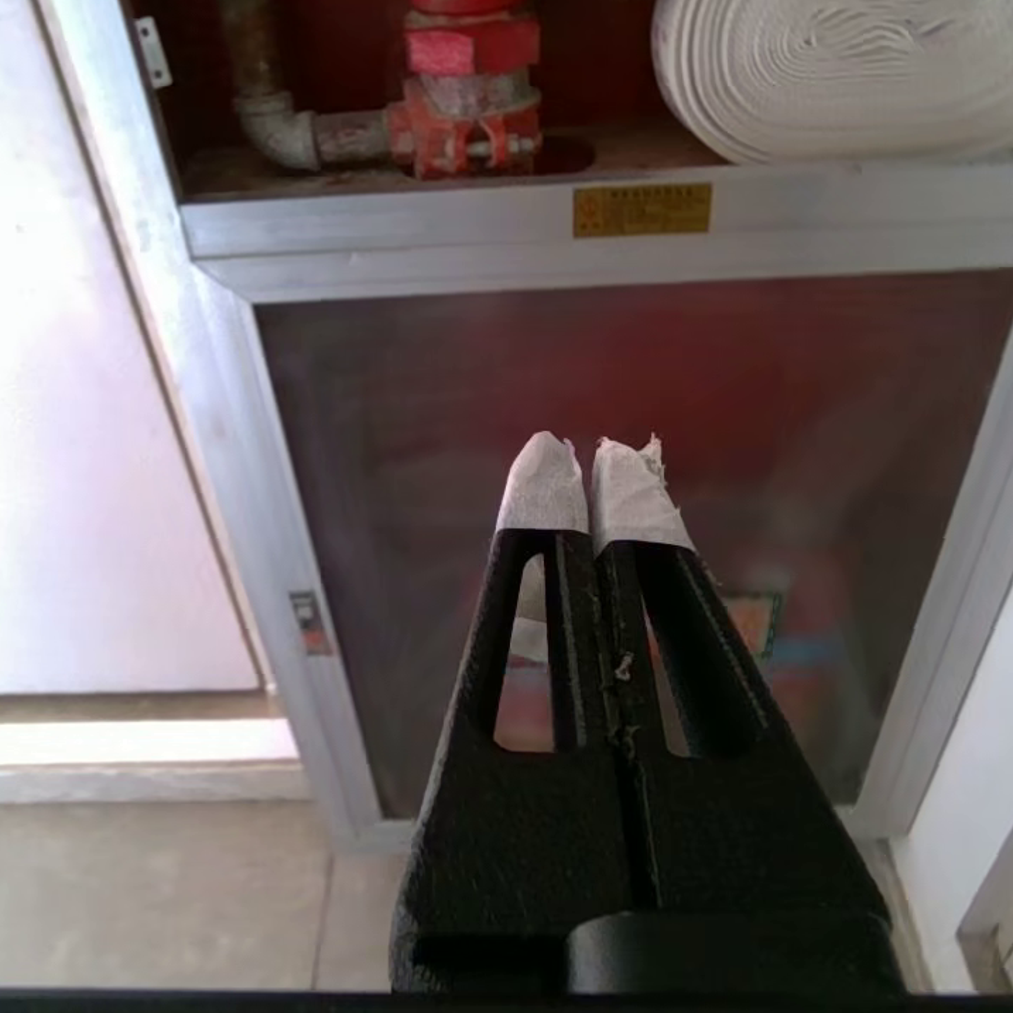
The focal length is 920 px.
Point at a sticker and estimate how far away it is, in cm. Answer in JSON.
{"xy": [661, 209], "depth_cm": 62.1}
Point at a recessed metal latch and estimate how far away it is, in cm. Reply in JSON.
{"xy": [146, 50], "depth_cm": 57.7}
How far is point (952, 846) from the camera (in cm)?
98.3
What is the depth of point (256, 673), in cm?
127.1
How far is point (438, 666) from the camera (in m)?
0.925
